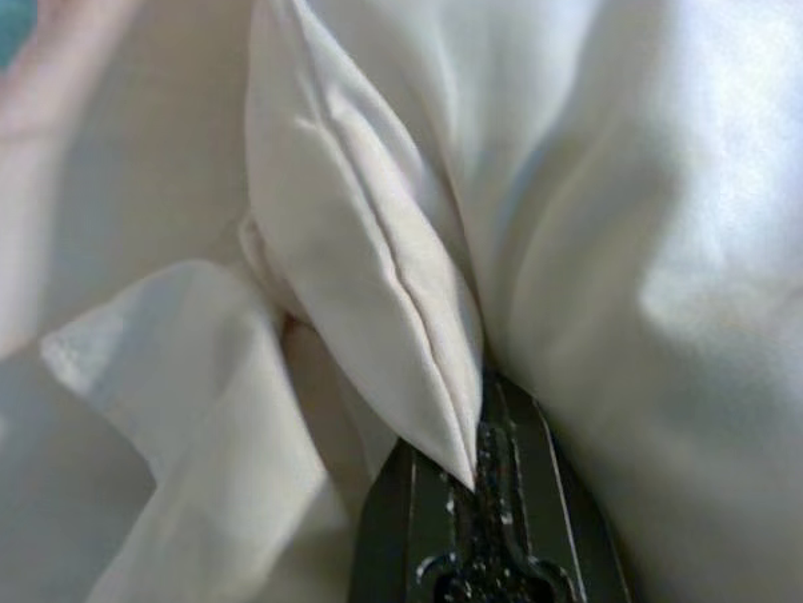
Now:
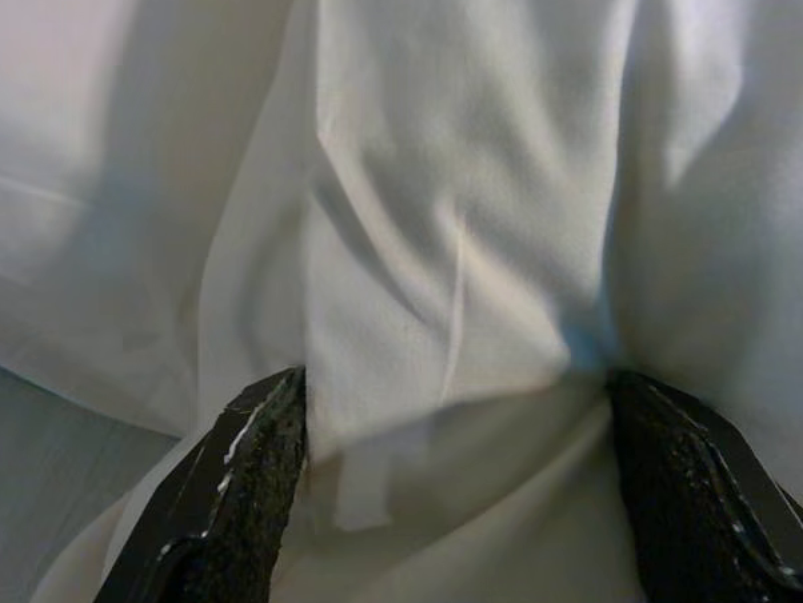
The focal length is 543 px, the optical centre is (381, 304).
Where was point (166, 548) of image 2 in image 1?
on the gripper
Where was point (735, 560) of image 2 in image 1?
on the gripper
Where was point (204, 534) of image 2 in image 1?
on the gripper
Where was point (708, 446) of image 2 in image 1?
on the gripper
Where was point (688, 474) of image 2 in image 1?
on the gripper
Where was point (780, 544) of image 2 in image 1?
on the gripper
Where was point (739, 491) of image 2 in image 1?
on the gripper
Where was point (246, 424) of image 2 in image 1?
on the gripper
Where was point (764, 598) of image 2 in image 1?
on the gripper
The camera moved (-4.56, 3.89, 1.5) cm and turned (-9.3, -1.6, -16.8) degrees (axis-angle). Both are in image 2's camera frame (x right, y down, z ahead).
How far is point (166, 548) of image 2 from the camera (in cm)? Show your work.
Match in image 1: it moves with the camera, so can't triangulate
Depth ≈ 6.5 cm
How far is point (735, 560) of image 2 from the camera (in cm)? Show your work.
Match in image 1: it moves with the camera, so can't triangulate
Depth ≈ 6.7 cm
